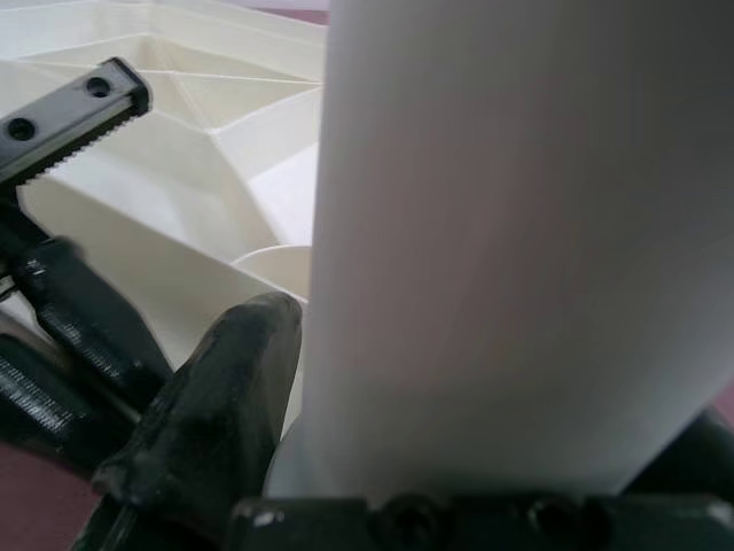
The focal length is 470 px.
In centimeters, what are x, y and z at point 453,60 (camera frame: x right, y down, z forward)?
(0.8, -2.1, 4.6)

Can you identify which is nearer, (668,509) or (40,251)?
(668,509)

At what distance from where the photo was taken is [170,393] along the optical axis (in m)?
0.062

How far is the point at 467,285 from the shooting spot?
53 mm

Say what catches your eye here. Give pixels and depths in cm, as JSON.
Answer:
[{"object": "leg", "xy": [515, 230], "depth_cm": 4.9}]

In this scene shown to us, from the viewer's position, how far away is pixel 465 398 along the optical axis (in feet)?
0.199

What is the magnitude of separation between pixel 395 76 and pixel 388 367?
37mm

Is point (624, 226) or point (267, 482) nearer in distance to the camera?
point (624, 226)

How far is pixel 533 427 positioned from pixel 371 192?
1.48 inches

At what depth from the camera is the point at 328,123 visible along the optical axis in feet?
0.203

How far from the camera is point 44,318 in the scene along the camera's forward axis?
11.2 cm

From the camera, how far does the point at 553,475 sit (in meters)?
0.065

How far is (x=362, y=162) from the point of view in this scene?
57 mm

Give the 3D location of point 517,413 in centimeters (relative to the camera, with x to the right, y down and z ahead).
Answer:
(1.9, 1.9, 6.0)

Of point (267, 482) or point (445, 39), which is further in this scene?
point (267, 482)

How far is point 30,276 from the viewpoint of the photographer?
11.6cm
